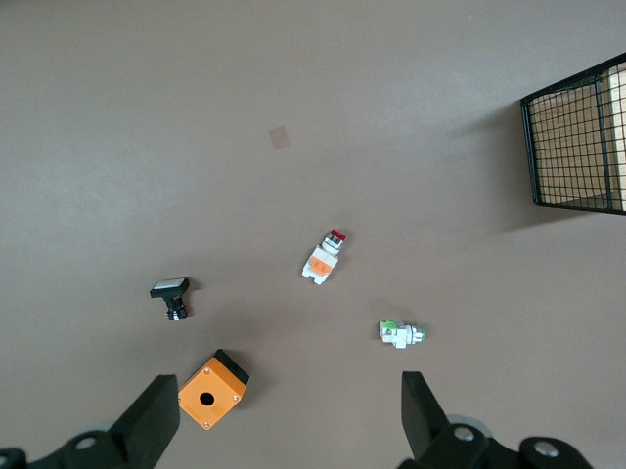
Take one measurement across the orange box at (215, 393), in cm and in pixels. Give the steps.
Actual size ≈ 7.7 cm
Edge pixels: (195, 372), (231, 409)
Size in pixels = √((231 - 195)² + (409 - 372)²) = 52 px
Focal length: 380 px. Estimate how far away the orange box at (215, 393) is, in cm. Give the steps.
Distance from the camera = focal length · actual size / size in pixels = 380 · 7.7 / 52 = 56.3 cm
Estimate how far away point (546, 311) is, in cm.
58.7
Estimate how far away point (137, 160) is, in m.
0.573
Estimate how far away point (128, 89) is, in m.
0.557
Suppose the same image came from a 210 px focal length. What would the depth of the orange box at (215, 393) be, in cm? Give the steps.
Distance from the camera = focal length · actual size / size in pixels = 210 · 7.7 / 52 = 31.1 cm
